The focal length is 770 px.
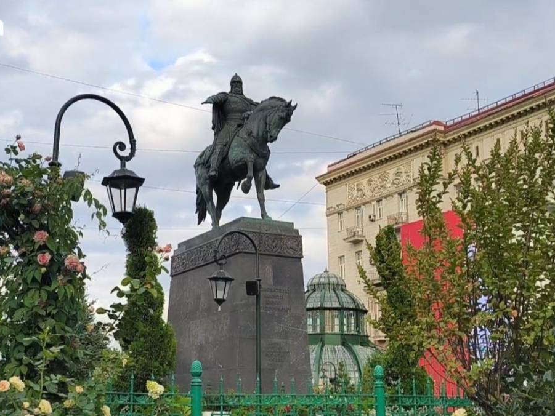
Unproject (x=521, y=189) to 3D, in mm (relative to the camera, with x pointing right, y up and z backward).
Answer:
(2454, 189, -7837)

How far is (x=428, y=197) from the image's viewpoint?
843cm

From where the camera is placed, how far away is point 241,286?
12.7 m

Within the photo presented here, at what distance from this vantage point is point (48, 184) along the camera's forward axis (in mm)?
6905

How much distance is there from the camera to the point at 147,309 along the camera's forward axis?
329 inches

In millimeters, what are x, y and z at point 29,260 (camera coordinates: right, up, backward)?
(-2208, -470, -6827)

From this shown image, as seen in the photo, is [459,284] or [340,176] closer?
[459,284]

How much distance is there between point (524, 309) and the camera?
306 inches

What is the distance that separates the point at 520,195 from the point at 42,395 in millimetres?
4932

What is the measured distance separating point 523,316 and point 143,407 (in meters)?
3.84

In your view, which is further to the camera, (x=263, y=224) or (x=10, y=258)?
(x=263, y=224)

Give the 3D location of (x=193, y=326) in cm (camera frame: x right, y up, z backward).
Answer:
(-148, -209, -1360)

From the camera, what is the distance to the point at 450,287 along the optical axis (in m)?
8.07

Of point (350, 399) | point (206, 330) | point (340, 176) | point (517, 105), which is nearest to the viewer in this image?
point (350, 399)

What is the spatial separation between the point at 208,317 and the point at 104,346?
3258mm

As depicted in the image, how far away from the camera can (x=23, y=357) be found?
6608 millimetres

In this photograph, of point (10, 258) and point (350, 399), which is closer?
point (10, 258)

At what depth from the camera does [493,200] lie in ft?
25.7

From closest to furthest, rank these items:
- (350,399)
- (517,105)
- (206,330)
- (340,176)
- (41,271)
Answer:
(41,271), (350,399), (206,330), (517,105), (340,176)

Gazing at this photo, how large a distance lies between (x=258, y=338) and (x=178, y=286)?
3.33 meters

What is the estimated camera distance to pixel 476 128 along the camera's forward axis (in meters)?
47.3

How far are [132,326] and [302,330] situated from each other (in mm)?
2869

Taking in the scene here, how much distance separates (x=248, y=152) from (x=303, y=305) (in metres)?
2.78
